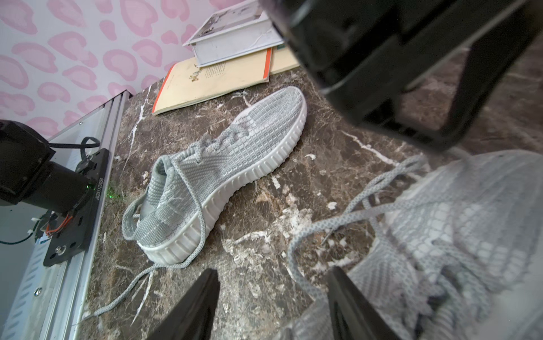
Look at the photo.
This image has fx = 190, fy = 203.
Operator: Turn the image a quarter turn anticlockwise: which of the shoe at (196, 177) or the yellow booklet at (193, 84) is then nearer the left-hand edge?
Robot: The yellow booklet
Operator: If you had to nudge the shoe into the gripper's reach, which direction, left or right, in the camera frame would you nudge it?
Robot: Right
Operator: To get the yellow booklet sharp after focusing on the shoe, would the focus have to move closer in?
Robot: No
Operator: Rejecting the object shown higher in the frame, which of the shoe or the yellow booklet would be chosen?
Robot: The shoe
